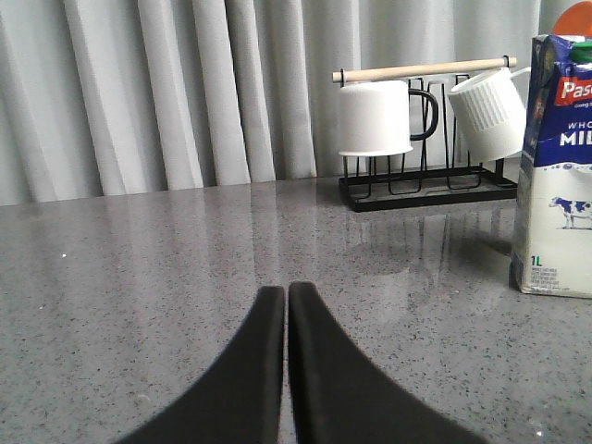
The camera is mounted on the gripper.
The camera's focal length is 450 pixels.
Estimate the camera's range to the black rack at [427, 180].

Along the camera's viewing axis, the black rack at [427, 180] is 692 millimeters out.

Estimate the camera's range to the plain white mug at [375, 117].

Along the camera's viewing axis, the plain white mug at [375, 117] is 549 millimeters out.

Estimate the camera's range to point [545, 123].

Along the camera's viewing axis, point [545, 123] is 340 millimeters out.

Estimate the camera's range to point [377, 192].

Along the camera's viewing axis, point [377, 192] is 657 millimeters out.

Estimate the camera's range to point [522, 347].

Along the camera's viewing axis, point [522, 347] is 318 millimeters out.

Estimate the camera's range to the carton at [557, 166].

Along the camera's viewing axis, the carton at [557, 166] is 348 millimeters out.

